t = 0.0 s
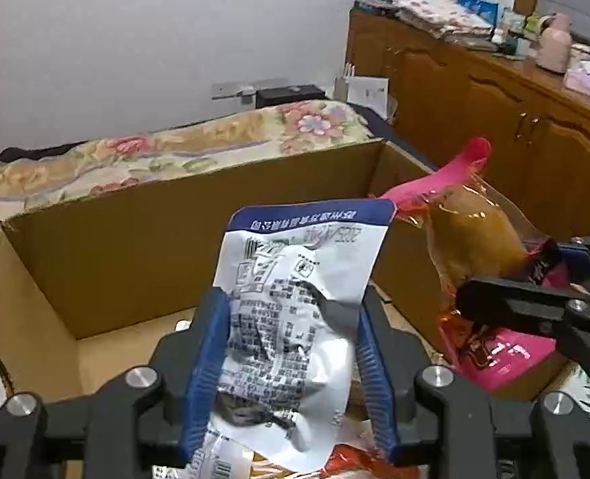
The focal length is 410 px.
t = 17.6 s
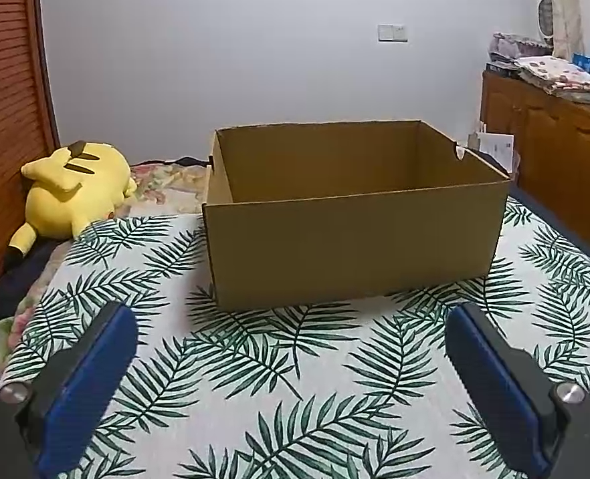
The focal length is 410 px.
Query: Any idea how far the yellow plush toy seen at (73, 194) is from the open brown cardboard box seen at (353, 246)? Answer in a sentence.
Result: It comes to 2.8 feet.
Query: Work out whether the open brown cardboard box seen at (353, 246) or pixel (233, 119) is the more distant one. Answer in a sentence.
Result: That's pixel (233, 119).
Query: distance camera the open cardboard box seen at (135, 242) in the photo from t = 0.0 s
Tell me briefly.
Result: 0.9 feet.
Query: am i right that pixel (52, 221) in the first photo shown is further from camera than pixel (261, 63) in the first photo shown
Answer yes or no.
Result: No
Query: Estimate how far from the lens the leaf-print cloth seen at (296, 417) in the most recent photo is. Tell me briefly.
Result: Approximately 1.0 feet.
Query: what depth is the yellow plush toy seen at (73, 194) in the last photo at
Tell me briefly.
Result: Roughly 3.1 feet.
